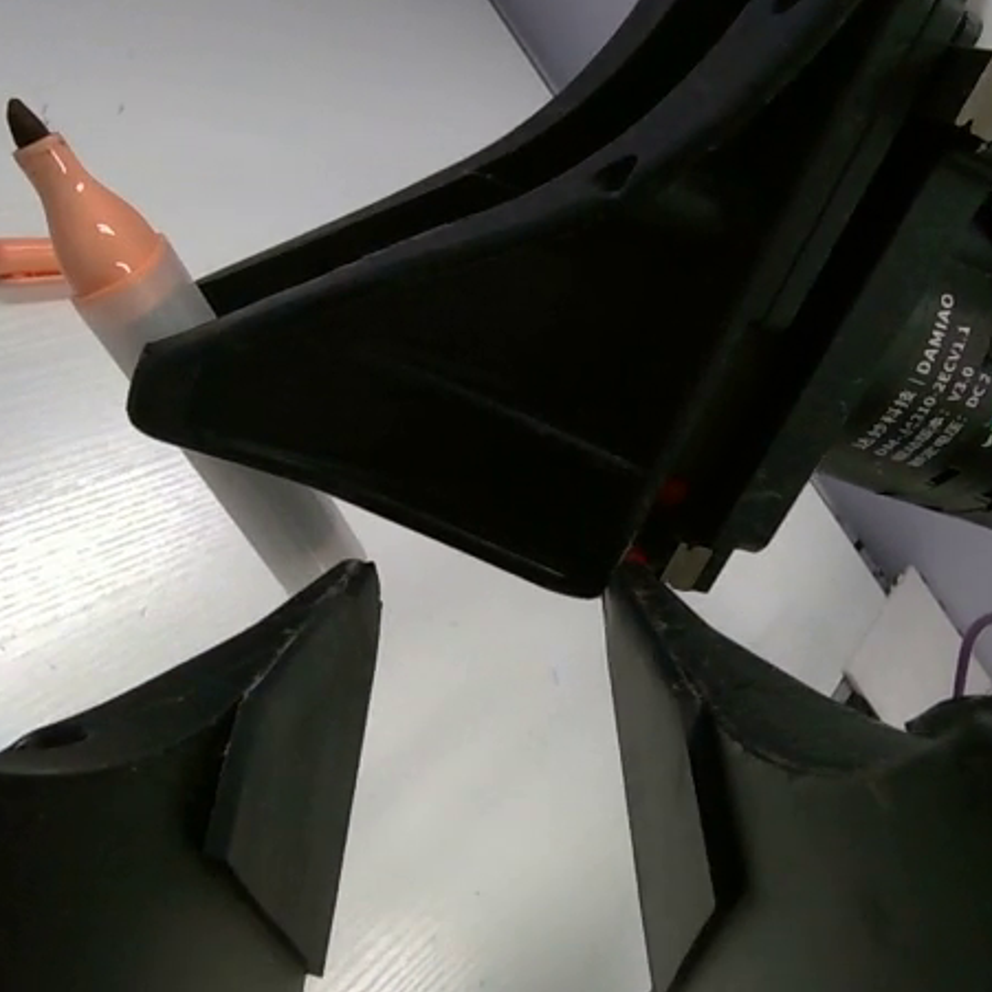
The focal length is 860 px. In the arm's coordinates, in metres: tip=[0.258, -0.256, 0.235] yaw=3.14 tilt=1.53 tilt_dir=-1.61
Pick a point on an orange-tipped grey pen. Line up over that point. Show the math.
Orange-tipped grey pen: pixel (135, 293)
Where the gripper would land: (487, 574)
Error right in the image ≈ -0.068 m
Error up in the image ≈ 0.024 m
Image right, in the arm's axes = (cos(yaw), sin(yaw)) = (cos(3.14), sin(3.14)) = (-1.000, 0.002)
Image up, in the arm's axes = (-sin(yaw), cos(yaw)) = (-0.002, -1.000)
Move = error right · image right + error up · image up = -0.068 · (-1.000, 0.002) + 0.024 · (-0.002, -1.000) = (0.068, -0.024) m
Goal = tip + move = (0.258, -0.256) + (0.068, -0.024) = (0.326, -0.280) m
Length of the move = √(0.068² + (-0.024)²) = 0.072 m
Lined up to begin with (within 0.02 m)? 0.072 ≥ 0.02, so no
